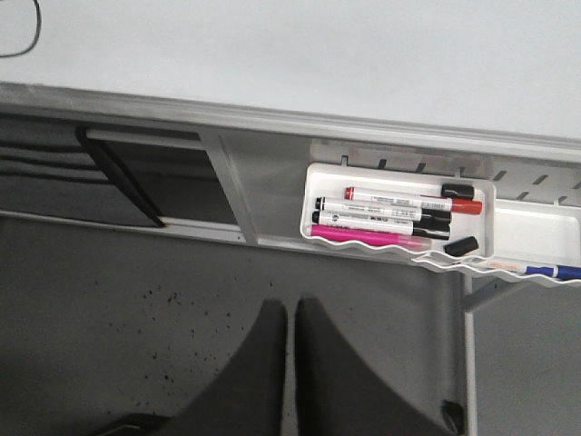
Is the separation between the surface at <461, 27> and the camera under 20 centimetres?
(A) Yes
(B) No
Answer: (B) No
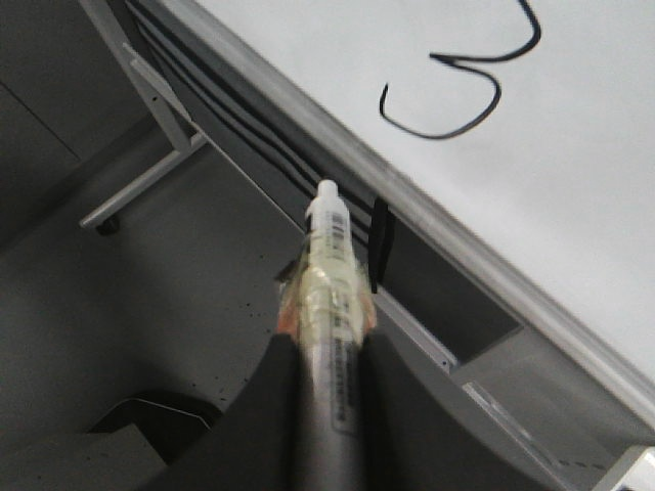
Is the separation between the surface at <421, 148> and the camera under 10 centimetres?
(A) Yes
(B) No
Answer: (B) No
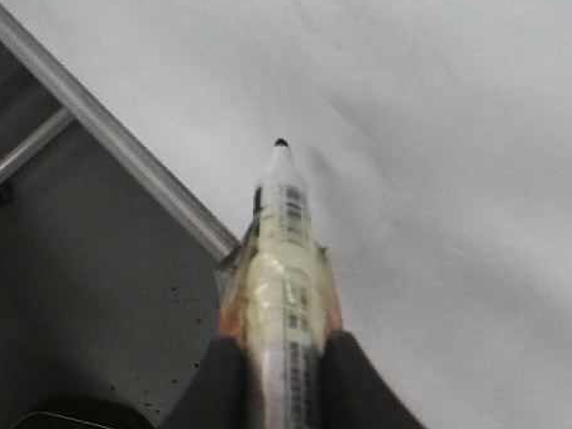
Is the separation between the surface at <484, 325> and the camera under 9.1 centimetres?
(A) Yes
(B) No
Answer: (B) No
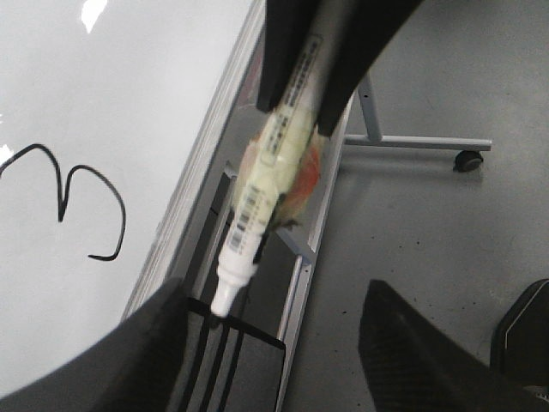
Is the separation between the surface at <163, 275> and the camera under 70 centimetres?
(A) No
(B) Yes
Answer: (B) Yes
